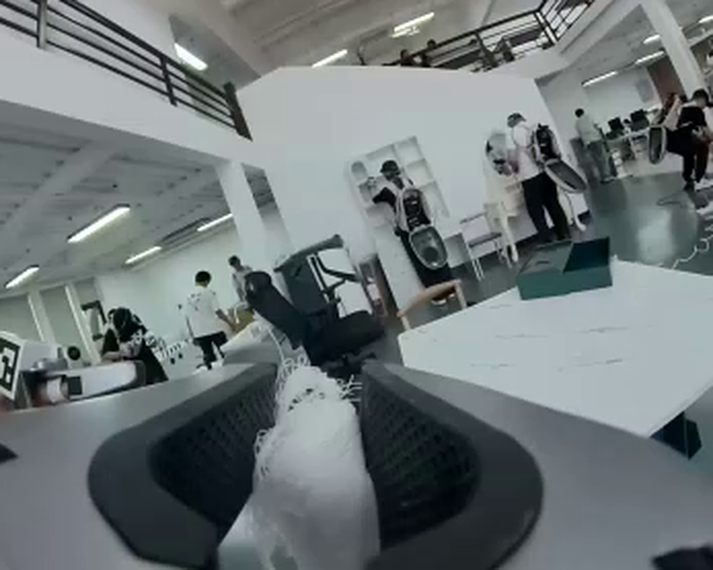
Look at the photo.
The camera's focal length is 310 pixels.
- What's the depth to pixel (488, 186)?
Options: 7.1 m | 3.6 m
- 3.6 m
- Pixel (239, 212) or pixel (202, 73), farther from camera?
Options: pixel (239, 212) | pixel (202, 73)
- pixel (202, 73)
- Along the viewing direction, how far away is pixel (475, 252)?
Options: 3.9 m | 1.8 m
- 3.9 m
